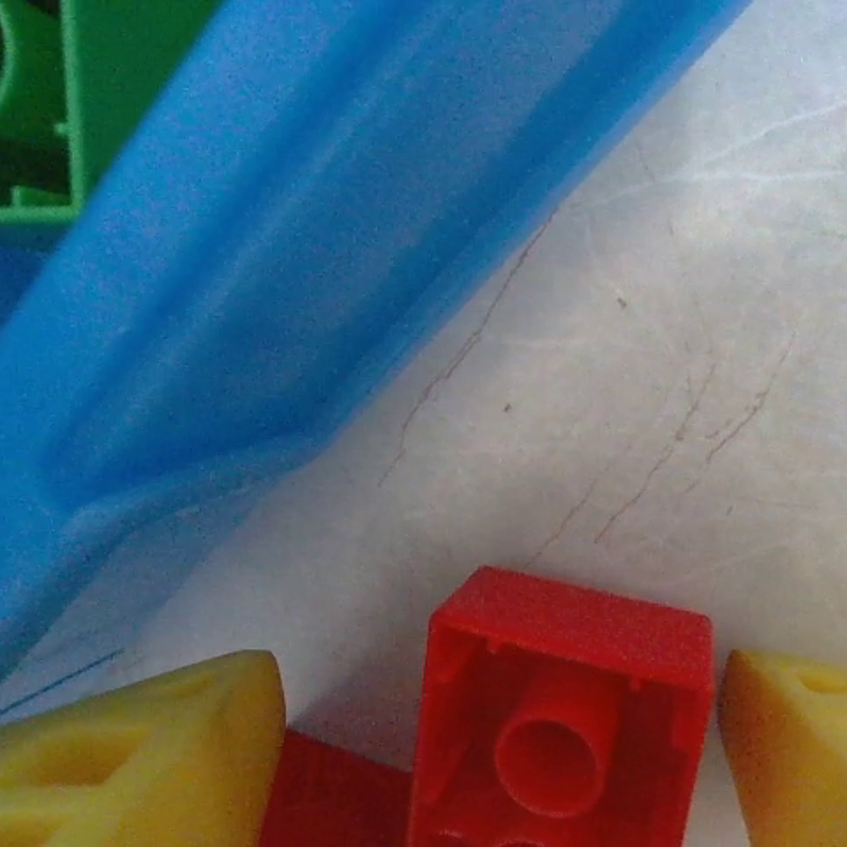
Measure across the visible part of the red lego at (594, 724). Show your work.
True size ~ 3.2 cm
Opposite edges: (422, 704), (702, 737)
Size in pixels = sqrt((702 - 422)**2 + (737 - 704)**2) = 282 px
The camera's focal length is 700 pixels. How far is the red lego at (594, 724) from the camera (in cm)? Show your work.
Depth = focal length * true size / size in pixels = 700 * 3.2 / 282 = 7.9 cm
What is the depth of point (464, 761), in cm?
9.3
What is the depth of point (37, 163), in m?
0.07
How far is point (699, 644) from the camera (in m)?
0.08
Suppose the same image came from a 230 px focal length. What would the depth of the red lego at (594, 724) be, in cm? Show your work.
Depth = focal length * true size / size in pixels = 230 * 3.2 / 282 = 2.6 cm
